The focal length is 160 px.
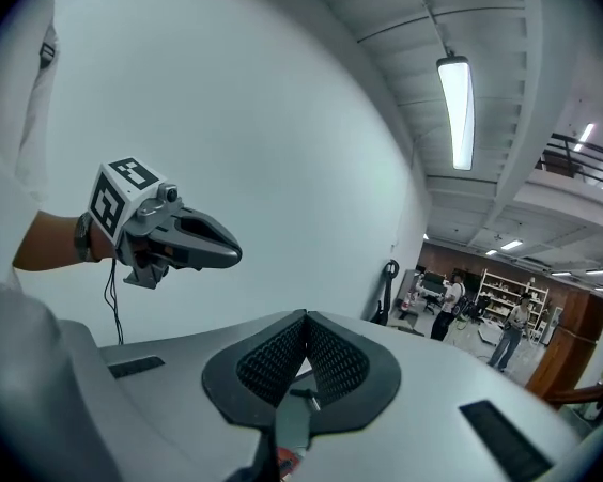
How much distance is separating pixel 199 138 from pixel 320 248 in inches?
28.01

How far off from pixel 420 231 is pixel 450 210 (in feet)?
4.770

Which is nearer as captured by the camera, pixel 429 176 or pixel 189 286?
pixel 189 286

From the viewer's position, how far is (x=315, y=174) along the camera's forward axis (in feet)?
2.313

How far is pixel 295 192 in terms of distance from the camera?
66.6cm

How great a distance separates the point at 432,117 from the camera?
101.0cm

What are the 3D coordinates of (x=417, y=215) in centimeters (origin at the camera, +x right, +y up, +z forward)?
(172.6, 36.5, 206.2)

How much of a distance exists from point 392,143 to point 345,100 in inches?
26.74

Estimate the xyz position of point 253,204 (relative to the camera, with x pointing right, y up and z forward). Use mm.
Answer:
(-175, 132, 570)

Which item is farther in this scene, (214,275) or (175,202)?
(214,275)

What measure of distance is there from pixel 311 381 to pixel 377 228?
139.3cm

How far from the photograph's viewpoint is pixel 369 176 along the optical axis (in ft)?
3.233

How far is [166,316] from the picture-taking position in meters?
0.459

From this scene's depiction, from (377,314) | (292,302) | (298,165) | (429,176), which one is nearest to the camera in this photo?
(298,165)

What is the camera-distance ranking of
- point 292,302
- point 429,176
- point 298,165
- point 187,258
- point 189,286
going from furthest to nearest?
point 429,176
point 292,302
point 298,165
point 189,286
point 187,258

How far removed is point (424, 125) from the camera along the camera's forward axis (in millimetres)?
1159

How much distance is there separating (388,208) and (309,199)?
930mm

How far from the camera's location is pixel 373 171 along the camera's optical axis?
1007mm

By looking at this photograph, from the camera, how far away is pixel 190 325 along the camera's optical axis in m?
0.525

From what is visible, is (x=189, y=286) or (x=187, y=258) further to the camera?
(x=189, y=286)

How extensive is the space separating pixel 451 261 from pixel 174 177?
7552mm

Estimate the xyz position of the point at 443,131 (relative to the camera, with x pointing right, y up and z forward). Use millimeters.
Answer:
(1457, 1106, 1108)

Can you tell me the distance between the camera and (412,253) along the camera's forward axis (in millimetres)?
2328
